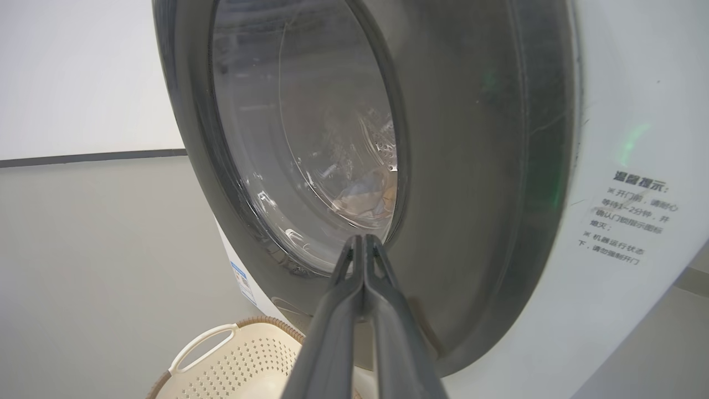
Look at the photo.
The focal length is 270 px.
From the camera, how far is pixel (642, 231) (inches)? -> about 4.1 in
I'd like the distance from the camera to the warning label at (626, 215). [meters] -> about 0.105 m
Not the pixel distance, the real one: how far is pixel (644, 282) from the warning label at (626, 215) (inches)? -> about 1.3 in
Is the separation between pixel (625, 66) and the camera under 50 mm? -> no
